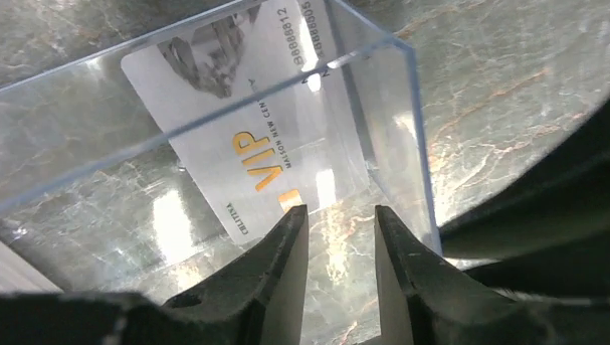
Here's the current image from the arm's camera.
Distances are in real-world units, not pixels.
Q1. Between point (x=221, y=302) and point (x=102, y=236), what's the distance?
A1. Somewhere around 11.9 cm.

Q2. which is nearer, point (x=256, y=8) or point (x=102, y=236)
A2. Should be point (x=256, y=8).

Q3. Let me know whether point (x=107, y=50) is farther from the camera than 7 cm. (yes/no)
A3. yes

